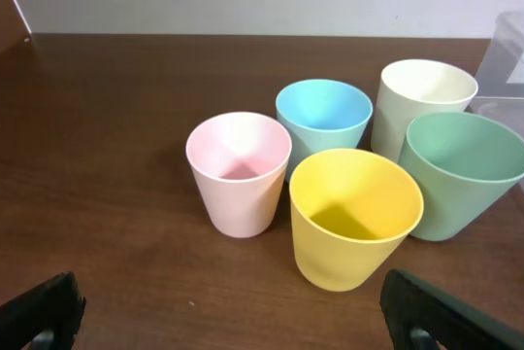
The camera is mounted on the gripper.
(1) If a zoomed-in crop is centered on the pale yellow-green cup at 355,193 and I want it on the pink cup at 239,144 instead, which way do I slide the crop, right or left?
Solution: Left
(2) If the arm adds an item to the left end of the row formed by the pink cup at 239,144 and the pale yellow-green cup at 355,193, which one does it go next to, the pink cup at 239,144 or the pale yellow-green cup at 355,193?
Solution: The pink cup
